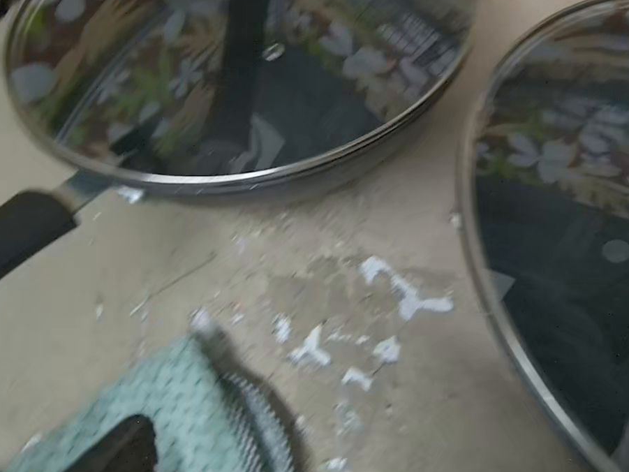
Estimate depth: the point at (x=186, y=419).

27.7 cm

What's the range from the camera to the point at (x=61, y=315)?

32.3 cm

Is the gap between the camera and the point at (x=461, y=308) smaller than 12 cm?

no

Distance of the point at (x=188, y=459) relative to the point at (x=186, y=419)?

1.8 cm

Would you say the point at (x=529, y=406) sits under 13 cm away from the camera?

no

